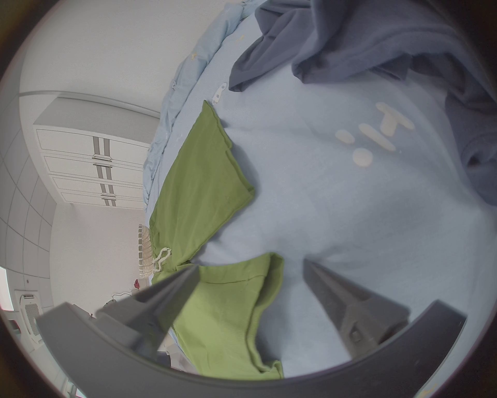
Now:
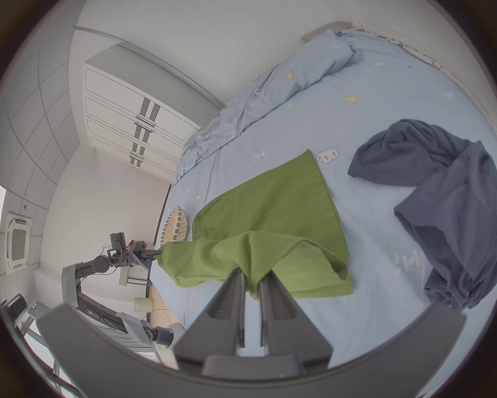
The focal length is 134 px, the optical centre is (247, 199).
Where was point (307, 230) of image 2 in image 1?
[205, 180]
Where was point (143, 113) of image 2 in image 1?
[97, 152]
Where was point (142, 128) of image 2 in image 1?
[102, 167]
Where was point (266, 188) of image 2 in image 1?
[178, 162]
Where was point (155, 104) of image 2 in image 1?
[104, 139]
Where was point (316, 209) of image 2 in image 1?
[210, 150]
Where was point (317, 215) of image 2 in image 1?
[211, 156]
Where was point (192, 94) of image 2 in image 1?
[137, 117]
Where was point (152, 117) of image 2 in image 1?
[106, 153]
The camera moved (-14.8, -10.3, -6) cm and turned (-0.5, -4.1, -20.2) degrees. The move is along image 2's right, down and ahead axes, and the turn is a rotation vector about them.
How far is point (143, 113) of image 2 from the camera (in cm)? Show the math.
In image 1: (97, 152)
Lens distortion: too large to triangulate
Depth ≈ 101.2 cm
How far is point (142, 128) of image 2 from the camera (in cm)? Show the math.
In image 1: (102, 167)
Lens distortion: too large to triangulate
Depth ≈ 119.2 cm
